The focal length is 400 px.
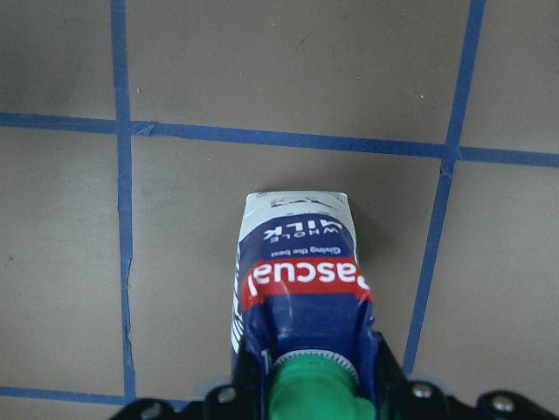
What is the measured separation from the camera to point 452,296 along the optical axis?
1.066 feet

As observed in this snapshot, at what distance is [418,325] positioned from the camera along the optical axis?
33.3cm

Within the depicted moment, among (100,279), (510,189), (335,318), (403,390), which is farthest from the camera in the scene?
(100,279)

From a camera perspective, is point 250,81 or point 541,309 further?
point 541,309

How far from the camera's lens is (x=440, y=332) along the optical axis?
334mm

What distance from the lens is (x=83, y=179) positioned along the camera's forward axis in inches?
11.78

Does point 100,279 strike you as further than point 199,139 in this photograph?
Yes

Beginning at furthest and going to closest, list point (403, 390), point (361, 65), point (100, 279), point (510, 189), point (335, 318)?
point (100, 279) → point (510, 189) → point (361, 65) → point (335, 318) → point (403, 390)

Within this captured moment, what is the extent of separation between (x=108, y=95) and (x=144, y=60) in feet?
0.117

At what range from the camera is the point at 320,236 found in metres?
0.167

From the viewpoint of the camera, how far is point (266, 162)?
29.5 cm

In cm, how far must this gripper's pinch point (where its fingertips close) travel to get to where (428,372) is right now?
23.1

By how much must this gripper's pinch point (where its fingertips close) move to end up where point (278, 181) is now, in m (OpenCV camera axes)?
(-0.016, -0.079, 0.139)

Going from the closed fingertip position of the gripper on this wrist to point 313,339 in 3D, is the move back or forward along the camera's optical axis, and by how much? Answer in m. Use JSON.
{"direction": "back", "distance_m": 0.024}

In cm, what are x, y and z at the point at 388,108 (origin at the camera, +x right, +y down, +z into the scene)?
(7.3, -7.0, 28.4)

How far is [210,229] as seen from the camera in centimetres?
31.0

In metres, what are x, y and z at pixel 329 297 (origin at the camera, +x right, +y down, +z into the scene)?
(0.016, 0.031, 0.140)

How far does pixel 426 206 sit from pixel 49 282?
0.991 ft

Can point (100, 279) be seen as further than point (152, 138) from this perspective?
Yes

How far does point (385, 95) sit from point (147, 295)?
23.9cm

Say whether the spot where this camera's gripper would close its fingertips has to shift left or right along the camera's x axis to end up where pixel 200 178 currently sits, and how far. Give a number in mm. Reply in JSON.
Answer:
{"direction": "left", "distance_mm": 73}

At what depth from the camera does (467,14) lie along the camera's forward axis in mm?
267

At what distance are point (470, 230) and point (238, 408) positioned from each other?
0.258 metres

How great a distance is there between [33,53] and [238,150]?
153mm

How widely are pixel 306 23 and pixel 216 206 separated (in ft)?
0.469

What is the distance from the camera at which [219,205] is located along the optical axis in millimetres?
304

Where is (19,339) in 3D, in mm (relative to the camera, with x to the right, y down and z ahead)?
(-223, 111, 337)
